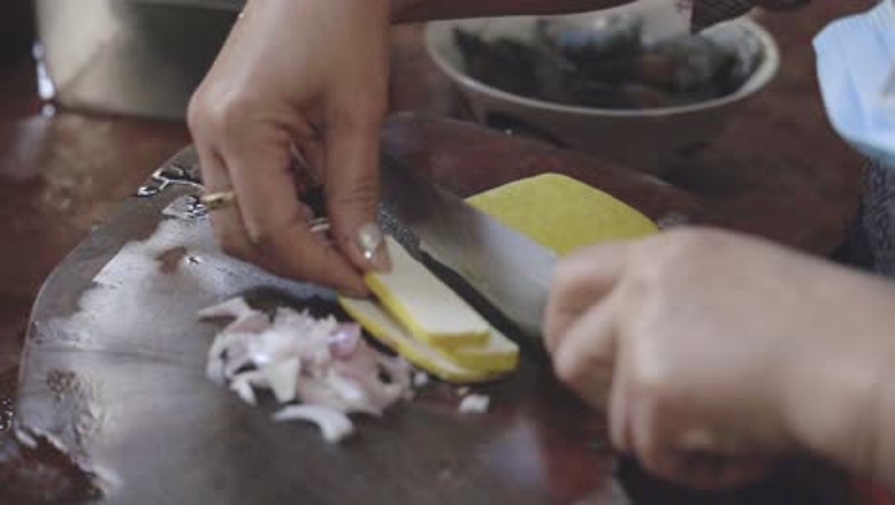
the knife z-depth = 0.767 m
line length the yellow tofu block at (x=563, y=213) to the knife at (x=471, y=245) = 0.045 m
